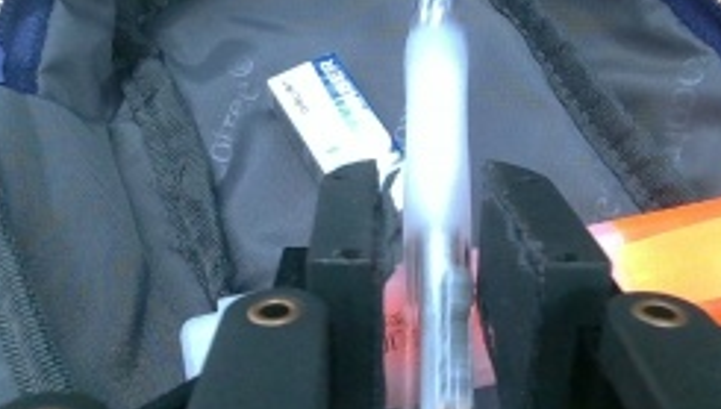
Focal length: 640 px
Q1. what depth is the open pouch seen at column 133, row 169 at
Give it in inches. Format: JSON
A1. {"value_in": 5.8}

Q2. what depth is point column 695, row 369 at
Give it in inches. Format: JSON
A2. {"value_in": 2.4}

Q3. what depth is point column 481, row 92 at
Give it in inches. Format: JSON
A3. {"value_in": 6.1}

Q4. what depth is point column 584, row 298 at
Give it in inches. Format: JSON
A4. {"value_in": 3.0}

